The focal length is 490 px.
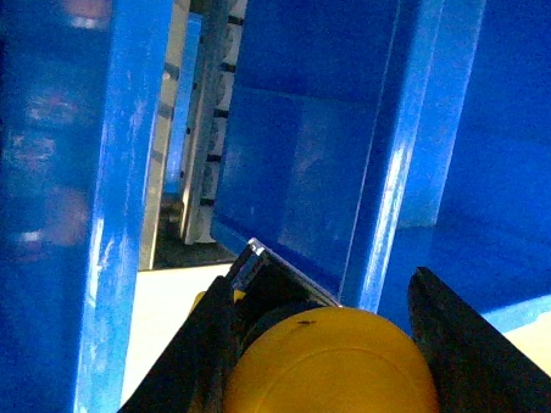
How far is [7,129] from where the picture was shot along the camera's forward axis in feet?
0.82

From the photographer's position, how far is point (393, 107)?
0.762 feet

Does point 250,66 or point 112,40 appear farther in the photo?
point 250,66

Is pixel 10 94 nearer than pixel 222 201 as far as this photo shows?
Yes

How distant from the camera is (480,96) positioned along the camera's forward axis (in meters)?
0.52

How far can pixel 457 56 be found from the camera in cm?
51.1

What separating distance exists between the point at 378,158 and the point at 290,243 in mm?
98

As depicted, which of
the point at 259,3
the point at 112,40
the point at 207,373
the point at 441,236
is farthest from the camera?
the point at 441,236

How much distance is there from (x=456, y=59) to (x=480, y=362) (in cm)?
50.0

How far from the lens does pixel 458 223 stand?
0.54 metres

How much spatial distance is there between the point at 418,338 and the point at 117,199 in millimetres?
103

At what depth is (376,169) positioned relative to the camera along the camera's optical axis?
24.4 cm

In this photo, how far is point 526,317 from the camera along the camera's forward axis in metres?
0.38

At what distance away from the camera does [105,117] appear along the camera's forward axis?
14.3cm

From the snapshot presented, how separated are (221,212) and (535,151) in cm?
31.9

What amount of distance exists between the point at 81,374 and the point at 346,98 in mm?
186

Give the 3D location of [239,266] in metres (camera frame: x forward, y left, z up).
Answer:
(0.116, 0.009, -0.014)

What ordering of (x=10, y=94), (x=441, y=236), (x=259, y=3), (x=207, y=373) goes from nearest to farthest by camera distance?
(x=207, y=373) < (x=10, y=94) < (x=259, y=3) < (x=441, y=236)

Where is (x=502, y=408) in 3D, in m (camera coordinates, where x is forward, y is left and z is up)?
(0.067, -0.031, -0.027)

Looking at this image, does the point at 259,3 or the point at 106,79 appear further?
the point at 259,3

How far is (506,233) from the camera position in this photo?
50.5cm

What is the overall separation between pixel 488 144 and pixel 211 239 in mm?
310

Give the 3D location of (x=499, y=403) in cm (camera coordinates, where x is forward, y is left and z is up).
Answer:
(6.8, -3.0, -2.7)
